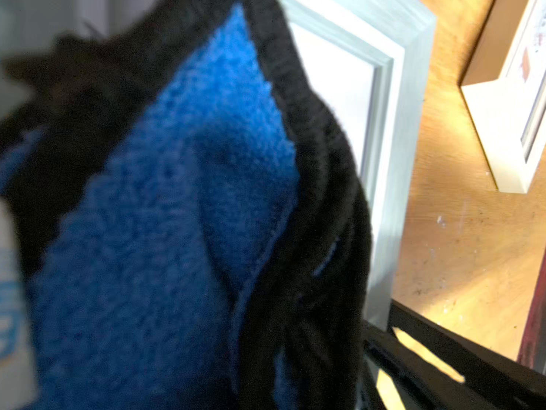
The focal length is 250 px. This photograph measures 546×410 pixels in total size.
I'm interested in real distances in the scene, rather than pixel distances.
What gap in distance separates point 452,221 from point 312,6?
0.20 metres

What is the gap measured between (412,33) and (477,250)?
23.6cm

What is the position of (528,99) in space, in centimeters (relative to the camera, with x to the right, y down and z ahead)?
(23.8, -9.2, 22.7)

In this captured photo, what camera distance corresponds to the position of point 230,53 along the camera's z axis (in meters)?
0.06

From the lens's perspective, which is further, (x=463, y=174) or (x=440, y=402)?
(x=463, y=174)

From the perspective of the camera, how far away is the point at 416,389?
0.10m

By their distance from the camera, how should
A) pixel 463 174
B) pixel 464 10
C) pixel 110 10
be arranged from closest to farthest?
pixel 110 10 < pixel 464 10 < pixel 463 174

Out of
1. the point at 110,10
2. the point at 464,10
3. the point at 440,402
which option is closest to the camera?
the point at 110,10

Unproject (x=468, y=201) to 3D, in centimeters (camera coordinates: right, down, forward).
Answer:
(17.2, -0.3, 21.4)

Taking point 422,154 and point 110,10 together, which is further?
point 422,154

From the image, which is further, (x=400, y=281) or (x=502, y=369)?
(x=400, y=281)

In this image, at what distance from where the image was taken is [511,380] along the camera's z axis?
0.11m

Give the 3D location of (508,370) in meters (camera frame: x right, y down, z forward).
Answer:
(0.108, 0.071, 0.110)

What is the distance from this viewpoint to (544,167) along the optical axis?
1.136 feet

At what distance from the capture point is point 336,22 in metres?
0.09

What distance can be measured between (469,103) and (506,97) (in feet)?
0.07

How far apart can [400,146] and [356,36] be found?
0.05 m

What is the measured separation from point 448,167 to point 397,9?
0.418 ft

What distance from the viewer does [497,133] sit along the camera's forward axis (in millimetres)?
191

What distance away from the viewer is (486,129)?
191mm

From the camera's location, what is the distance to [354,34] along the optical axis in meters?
0.09

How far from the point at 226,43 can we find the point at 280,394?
0.08 m

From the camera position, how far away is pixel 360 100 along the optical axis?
0.11 meters
